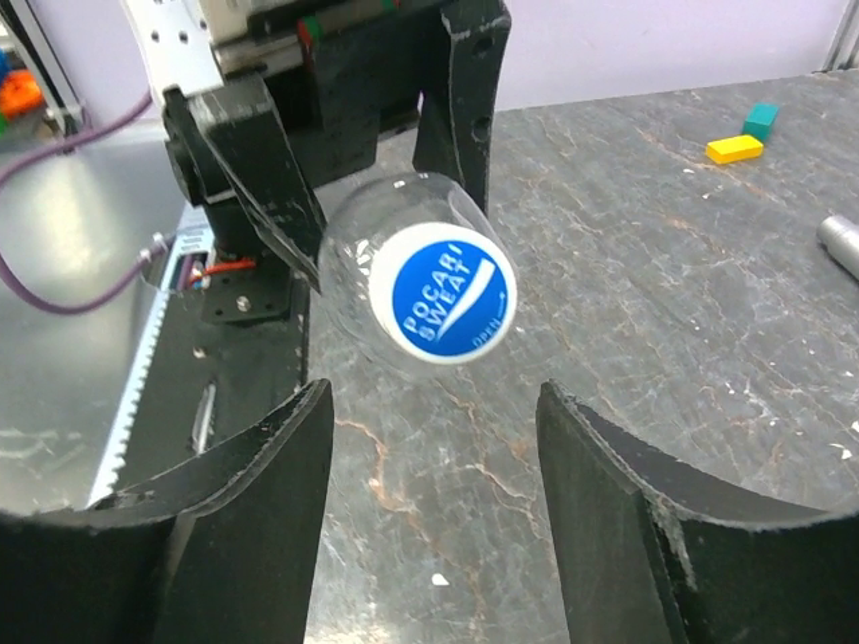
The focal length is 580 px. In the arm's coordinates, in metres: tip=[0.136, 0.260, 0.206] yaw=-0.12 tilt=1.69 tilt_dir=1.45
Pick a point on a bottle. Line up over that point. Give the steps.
Bottle: pixel (414, 264)
Going straight down, the gripper lands at: (435, 389)
Offset right in the image: about -0.002 m
Offset up in the image: about -0.005 m (as if seen from straight overhead; perspective puts the point's pixel above the landing spot)
Image right, in the arm's axes = (cos(yaw), sin(yaw)) = (cos(-0.12), sin(-0.12)) = (0.993, -0.120)
Image up, in the arm's axes = (-sin(yaw), cos(yaw)) = (0.120, 0.993)
Move = offset right * image right + offset up * image up = -0.002 * (0.993, -0.120) + (-0.005) * (0.120, 0.993) = (-0.003, -0.005) m
Goal = tip + move = (0.136, 0.260) + (-0.003, -0.005) = (0.133, 0.255) m
Distance to move = sqrt((-0.003)^2 + (-0.005)^2) = 0.006 m
Already lined up (within 0.02 m)? 0.006 < 0.02, so yes
